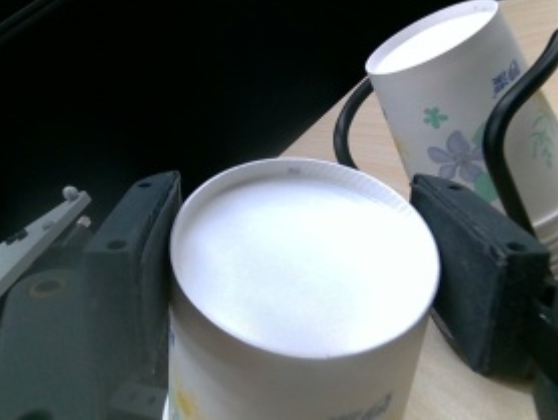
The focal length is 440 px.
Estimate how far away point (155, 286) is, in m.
0.08
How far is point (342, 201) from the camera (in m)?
0.10
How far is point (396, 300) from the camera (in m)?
0.08
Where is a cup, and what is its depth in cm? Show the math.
Position in the image: (306, 262)
Edges: (173, 289), (436, 289)
Size in the image = 436 − 173 = 263 px
True size ≈ 4.7 cm
Depth = focal length × true size / size in the image = 440 × 4.7 / 263 = 7.9 cm
